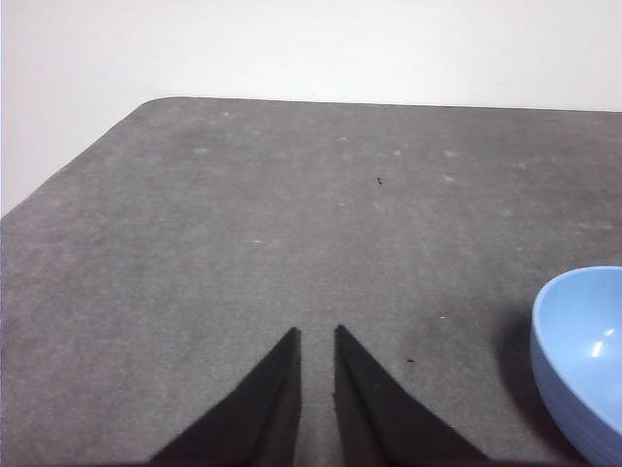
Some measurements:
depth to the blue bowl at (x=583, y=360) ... 263 millimetres
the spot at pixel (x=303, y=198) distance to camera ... 438 millimetres
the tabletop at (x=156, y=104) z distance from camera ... 681 millimetres
